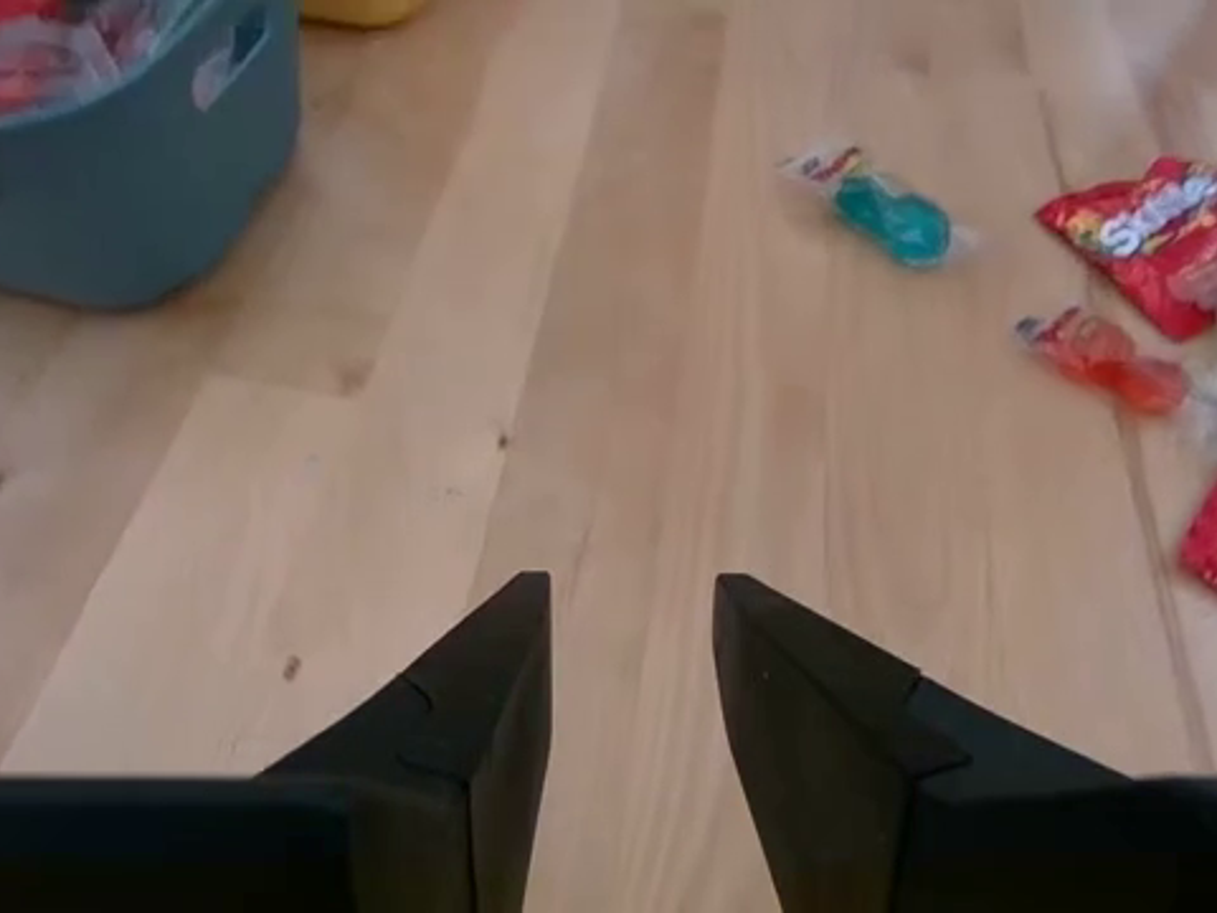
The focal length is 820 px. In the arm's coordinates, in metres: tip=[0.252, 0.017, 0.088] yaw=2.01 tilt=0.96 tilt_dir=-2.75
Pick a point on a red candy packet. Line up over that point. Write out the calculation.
Red candy packet: pixel (1152, 226)
Where the gripper would land: (589, 790)
Error right in the picture ≈ 0.207 m
Error up in the picture ≈ 0.196 m
Picture right, in the arm's axes = (cos(yaw), sin(yaw)) = (cos(2.01), sin(2.01)) = (-0.425, 0.905)
Picture up, in the arm's axes = (-sin(yaw), cos(yaw)) = (-0.905, -0.425)
Move = error right × picture right + error up × picture up = 0.207 × (-0.425, 0.905) + 0.196 × (-0.905, -0.425) = (-0.265, 0.104) m
Goal = tip + move = (0.252, 0.017) + (-0.265, 0.104) = (-0.013, 0.121) m
Distance to move = √((-0.265)² + 0.104²) = 0.285 m
Already lined up (within 0.02 m)? 0.285 ≥ 0.02, so no
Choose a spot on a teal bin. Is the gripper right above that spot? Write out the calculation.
Teal bin: pixel (97, 204)
Where the gripper would land: (589, 790)
Error right in the picture ≈ -0.132 m
Error up in the picture ≈ 0.130 m
Picture right, in the arm's axes = (cos(yaw), sin(yaw)) = (cos(2.01), sin(2.01)) = (-0.425, 0.905)
Picture up, in the arm's axes = (-sin(yaw), cos(yaw)) = (-0.905, -0.425)
Move = error right × picture right + error up × picture up = -0.132 × (-0.425, 0.905) + 0.130 × (-0.905, -0.425) = (-0.062, -0.175) m
Goal = tip + move = (0.252, 0.017) + (-0.062, -0.175) = (0.190, -0.158) m
Distance to move = √((-0.062)² + (-0.175)²) = 0.186 m
Lined up (within 0.02 m)? 0.186 ≥ 0.02, so no
